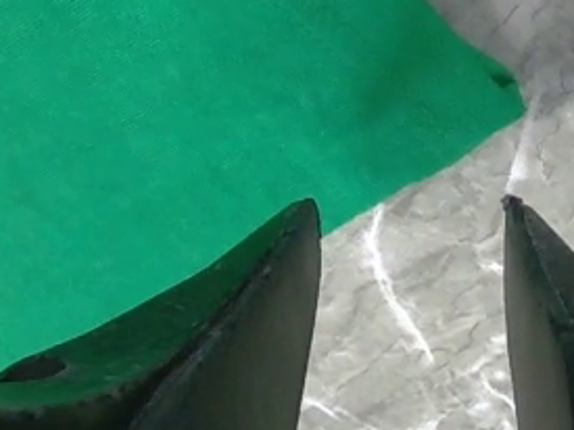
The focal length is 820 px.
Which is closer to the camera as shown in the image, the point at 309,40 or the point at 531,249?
the point at 531,249

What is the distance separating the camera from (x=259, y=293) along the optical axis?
107 mm

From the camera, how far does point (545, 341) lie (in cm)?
8.9

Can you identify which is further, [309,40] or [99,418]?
[309,40]

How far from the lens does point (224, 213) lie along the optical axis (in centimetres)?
18.3

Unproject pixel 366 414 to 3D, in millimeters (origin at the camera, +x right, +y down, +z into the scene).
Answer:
(22, 53, 225)

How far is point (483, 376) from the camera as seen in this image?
0.211 meters

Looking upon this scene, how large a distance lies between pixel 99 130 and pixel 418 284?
0.078 meters

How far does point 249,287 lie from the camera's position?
10.7cm

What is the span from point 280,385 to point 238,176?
0.064 m

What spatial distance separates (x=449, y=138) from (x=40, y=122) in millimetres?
81

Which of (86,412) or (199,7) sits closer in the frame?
(86,412)

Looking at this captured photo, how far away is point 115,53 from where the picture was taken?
0.160m

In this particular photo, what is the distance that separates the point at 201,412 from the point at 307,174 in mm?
94

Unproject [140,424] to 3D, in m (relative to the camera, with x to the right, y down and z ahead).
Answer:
(-0.011, 0.016, 0.069)

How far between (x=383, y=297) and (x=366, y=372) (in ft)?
0.091

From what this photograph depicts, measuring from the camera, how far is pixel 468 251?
183 millimetres

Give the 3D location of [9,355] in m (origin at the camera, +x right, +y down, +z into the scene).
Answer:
(-0.067, 0.034, 0.223)

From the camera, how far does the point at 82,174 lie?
0.180 m

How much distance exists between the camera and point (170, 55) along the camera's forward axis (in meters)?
0.158

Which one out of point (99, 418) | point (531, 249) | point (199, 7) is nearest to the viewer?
point (99, 418)

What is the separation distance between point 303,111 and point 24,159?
0.059 metres

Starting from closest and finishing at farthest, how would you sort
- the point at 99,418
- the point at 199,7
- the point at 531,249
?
the point at 99,418
the point at 531,249
the point at 199,7
